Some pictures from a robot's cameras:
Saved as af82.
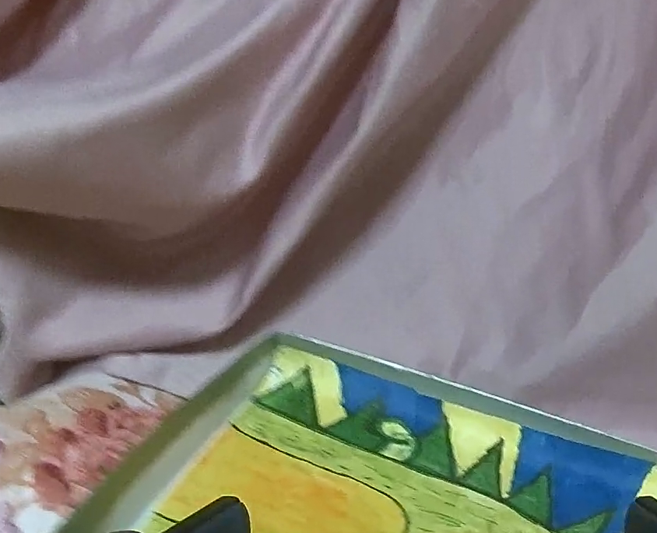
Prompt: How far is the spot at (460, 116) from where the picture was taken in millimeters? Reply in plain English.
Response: Its depth is about 464 mm.

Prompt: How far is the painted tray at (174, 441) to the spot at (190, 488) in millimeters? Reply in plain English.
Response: roughly 24 mm

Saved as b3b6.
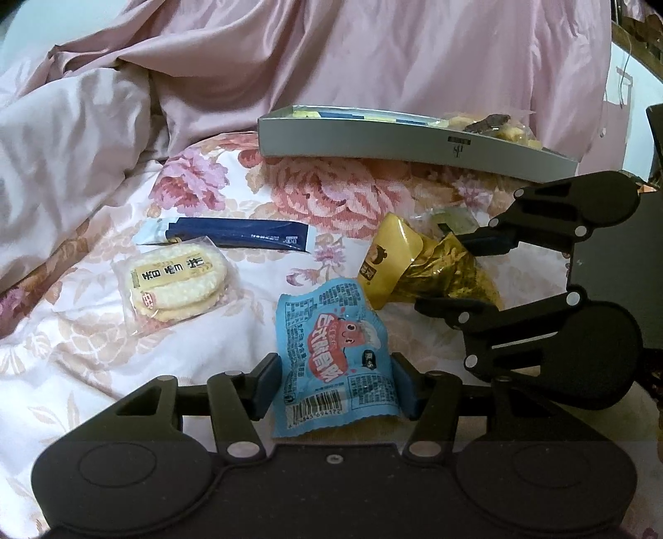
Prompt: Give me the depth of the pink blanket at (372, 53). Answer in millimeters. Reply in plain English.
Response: Roughly 479 mm from the viewpoint.

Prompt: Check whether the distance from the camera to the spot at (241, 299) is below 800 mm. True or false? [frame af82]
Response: True

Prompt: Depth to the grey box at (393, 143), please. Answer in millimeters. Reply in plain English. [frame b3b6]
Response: 250 mm from the camera.

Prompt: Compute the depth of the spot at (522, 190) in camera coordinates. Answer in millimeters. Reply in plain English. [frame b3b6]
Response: Roughly 162 mm from the viewpoint.

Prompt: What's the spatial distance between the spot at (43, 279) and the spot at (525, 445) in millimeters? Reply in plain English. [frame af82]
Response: I get 333 mm.

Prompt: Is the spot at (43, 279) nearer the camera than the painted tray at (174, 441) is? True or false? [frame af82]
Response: False

